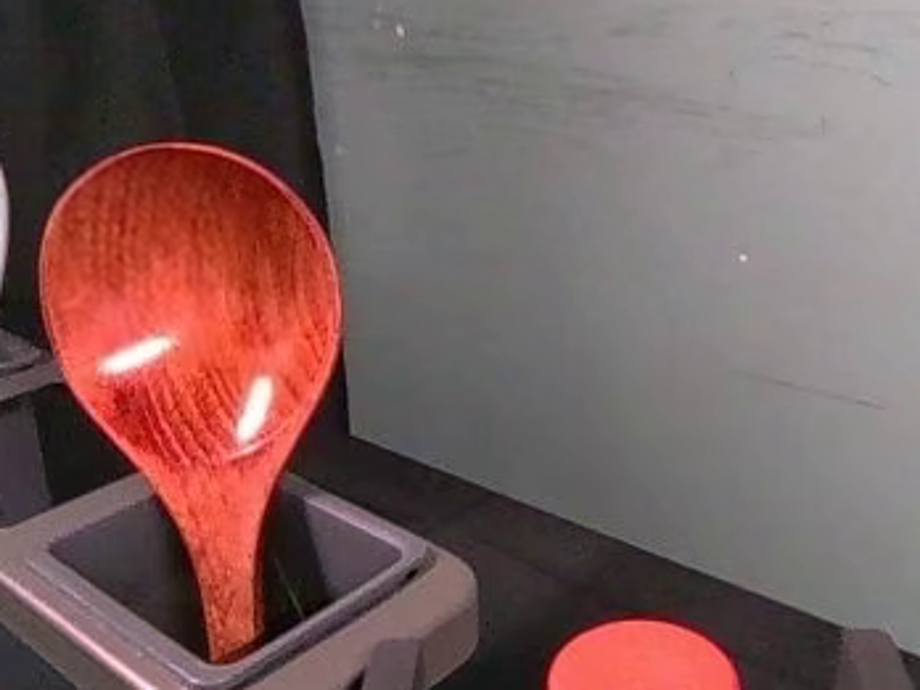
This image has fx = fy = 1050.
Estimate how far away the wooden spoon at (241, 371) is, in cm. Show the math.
Actual size ≈ 5.4 cm
Edge pixels: (111, 440), (342, 318)
Apparent size = √((342 − 111)² + (440 − 318)²) = 261 px
Distance = focal length × actual size / apparent size = 1050 × 5.4 / 261 = 21.7 cm
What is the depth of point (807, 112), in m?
0.684
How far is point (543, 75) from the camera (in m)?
0.798
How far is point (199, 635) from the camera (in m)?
0.231
